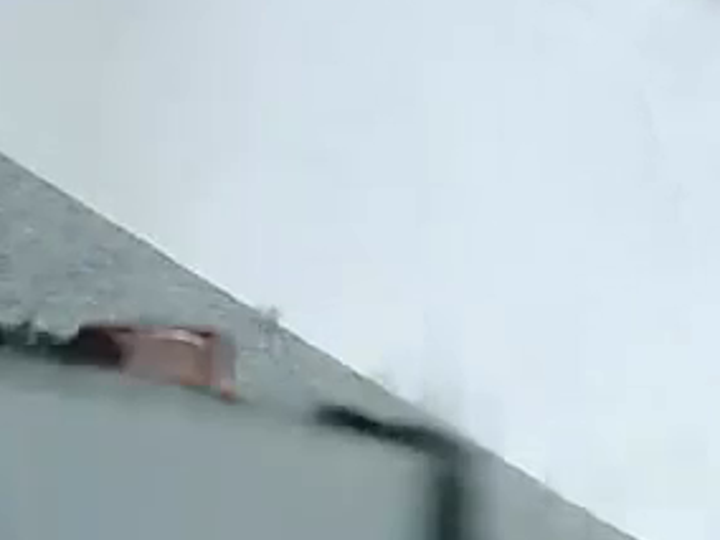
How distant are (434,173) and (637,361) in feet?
0.37

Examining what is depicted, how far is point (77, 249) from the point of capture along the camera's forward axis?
0.52 m

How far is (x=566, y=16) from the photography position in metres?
0.46

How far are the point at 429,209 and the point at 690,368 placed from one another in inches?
4.80

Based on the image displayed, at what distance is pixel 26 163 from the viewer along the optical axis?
58.8cm

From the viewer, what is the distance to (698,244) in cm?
45.3

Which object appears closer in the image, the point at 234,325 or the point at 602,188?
the point at 602,188

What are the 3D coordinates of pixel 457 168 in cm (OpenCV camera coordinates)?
(4.0, -4.2, 48.9)

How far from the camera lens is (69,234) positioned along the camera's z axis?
53.3 cm

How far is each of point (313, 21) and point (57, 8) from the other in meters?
0.14

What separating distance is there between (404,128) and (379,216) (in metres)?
0.04

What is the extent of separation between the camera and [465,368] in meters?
0.50

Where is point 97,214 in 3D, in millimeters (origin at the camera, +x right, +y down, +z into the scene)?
(-132, -29, 568)

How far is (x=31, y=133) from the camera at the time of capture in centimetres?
58.3

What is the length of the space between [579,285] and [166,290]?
181 mm

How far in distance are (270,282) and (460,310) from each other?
0.09 meters

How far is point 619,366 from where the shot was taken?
1.551 ft

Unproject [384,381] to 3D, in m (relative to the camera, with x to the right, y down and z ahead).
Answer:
(0.011, 0.050, 0.519)

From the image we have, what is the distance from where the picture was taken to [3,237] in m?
0.50
